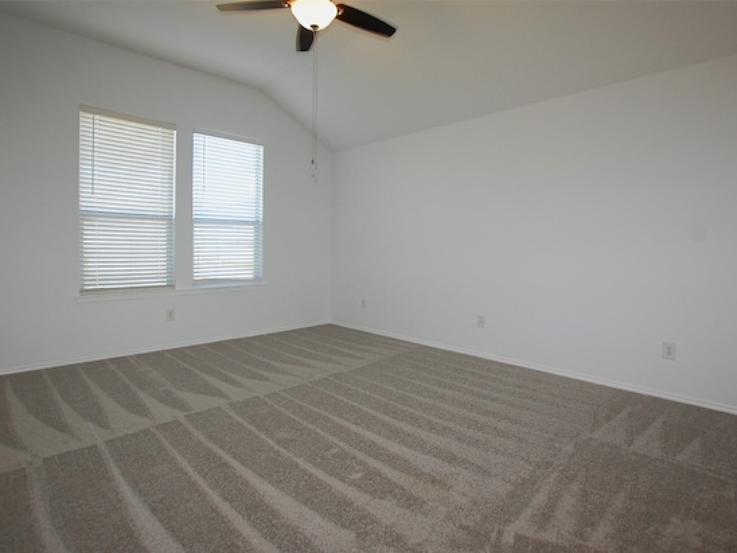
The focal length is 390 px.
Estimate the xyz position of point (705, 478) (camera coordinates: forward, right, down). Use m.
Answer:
(2.07, 1.67, 1.01)

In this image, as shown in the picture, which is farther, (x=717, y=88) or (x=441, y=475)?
(x=717, y=88)

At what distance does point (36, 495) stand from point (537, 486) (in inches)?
90.1

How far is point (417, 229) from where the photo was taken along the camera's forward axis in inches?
186

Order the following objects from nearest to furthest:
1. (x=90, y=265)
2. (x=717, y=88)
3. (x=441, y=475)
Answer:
1. (x=441, y=475)
2. (x=717, y=88)
3. (x=90, y=265)

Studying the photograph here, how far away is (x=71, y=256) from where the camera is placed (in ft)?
11.3

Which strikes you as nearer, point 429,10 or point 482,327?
point 429,10

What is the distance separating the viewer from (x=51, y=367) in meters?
3.31

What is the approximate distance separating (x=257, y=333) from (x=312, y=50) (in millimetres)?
3193

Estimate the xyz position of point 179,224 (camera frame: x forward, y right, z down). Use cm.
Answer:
(412, -204, -56)

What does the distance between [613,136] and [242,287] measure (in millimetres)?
3975

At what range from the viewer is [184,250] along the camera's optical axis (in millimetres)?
4191

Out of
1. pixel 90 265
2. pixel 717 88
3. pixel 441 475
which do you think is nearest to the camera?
pixel 441 475

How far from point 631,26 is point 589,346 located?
242 cm

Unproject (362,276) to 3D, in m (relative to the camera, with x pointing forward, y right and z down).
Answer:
(5.34, -0.10, 0.00)

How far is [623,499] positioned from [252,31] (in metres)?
4.15

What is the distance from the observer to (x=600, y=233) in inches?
135

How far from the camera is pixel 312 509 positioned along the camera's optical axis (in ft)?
5.50

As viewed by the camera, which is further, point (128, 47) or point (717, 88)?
point (128, 47)

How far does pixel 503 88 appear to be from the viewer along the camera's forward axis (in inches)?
143

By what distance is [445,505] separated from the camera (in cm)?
175

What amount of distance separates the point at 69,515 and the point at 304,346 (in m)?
2.88

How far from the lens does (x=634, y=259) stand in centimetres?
328
